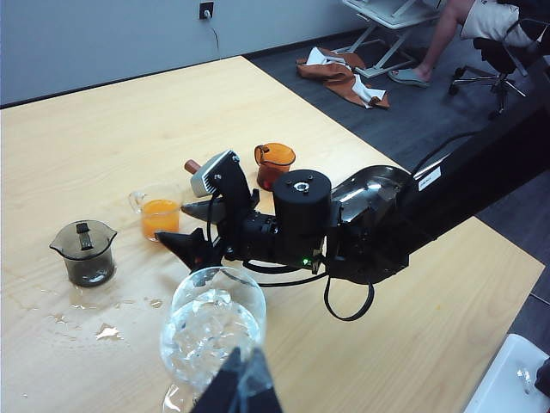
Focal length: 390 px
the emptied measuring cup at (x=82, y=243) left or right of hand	left
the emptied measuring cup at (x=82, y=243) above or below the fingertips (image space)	above
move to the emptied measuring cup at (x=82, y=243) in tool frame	left by 0.237 m / down by 0.190 m / forward by 0.331 m
